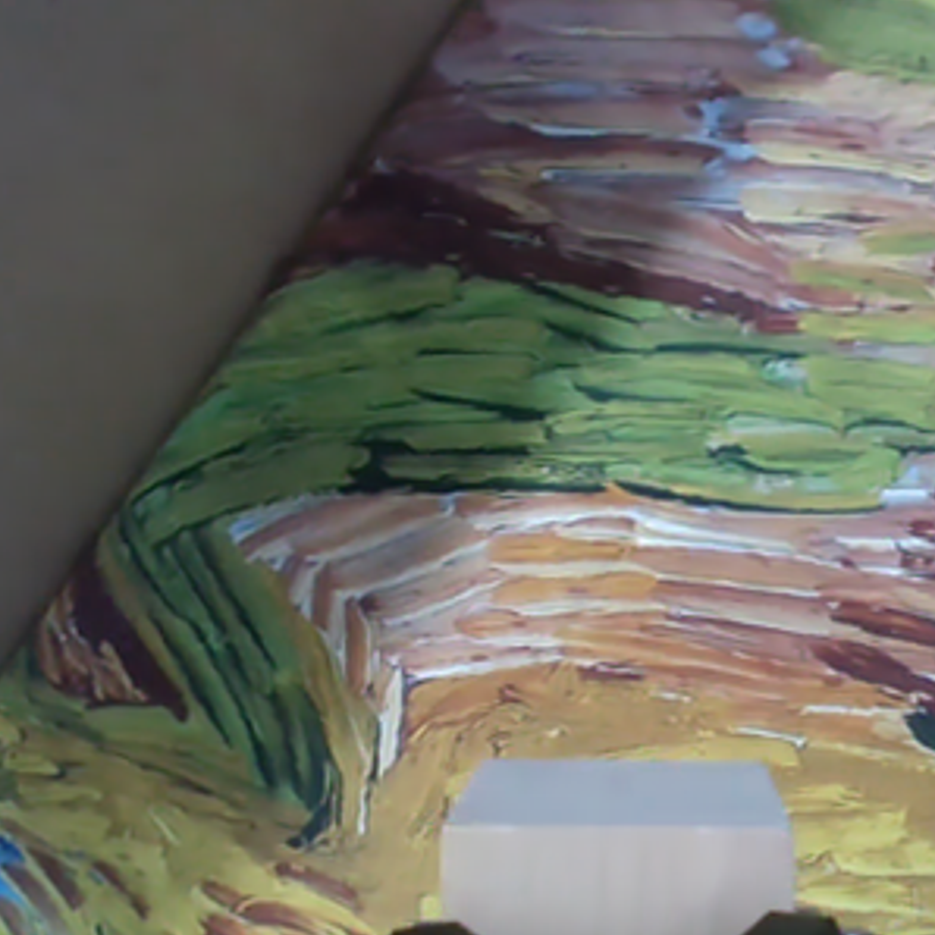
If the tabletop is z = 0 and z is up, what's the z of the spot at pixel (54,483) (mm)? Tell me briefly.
It's 20 mm up.
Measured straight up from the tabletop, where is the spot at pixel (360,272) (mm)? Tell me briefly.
Its height is 0 mm.
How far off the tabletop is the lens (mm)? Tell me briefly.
The camera is at 428 mm.
